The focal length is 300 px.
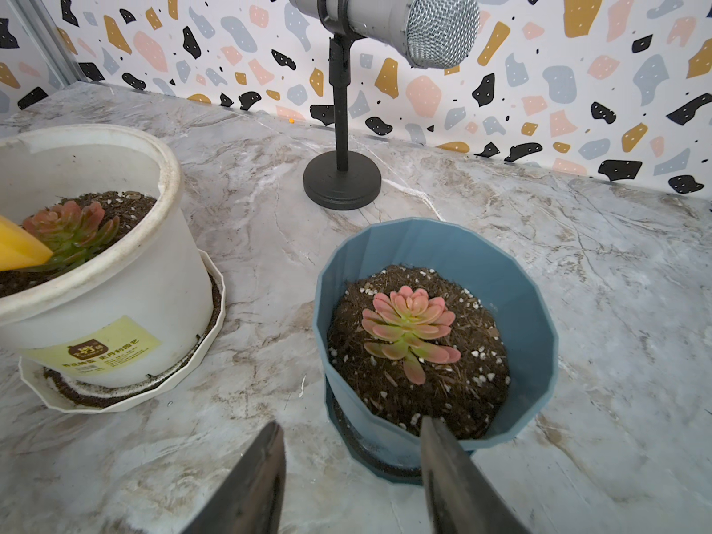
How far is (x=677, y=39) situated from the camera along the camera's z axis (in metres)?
0.365

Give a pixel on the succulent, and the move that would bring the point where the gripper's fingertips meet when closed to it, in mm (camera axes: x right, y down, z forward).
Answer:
[407, 330], offset (33, -12, 100)

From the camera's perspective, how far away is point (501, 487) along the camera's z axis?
0.229 metres

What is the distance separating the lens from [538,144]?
0.489m

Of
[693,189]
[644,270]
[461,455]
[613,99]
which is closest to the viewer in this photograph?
[461,455]

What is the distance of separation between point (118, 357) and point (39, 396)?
0.359 ft

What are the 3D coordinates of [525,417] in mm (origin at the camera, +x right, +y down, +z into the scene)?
(78, 64, 138)

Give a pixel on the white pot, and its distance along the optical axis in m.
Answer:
(120, 285), 0.181 m

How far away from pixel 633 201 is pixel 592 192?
5.7 centimetres

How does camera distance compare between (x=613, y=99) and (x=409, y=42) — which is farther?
(x=613, y=99)

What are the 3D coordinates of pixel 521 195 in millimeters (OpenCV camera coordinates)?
(241, -97, 435)

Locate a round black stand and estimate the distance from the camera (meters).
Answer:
(340, 183), 0.399 meters

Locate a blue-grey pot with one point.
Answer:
(531, 297)

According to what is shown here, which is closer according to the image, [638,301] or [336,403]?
[336,403]

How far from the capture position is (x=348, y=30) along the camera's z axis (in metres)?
0.265

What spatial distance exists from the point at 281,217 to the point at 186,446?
24.5cm

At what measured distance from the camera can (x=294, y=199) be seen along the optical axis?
16.03 inches

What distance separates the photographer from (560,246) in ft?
1.248

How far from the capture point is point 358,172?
0.416 m

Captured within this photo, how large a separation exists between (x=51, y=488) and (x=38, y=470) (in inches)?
0.73

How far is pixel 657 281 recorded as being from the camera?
1.166ft
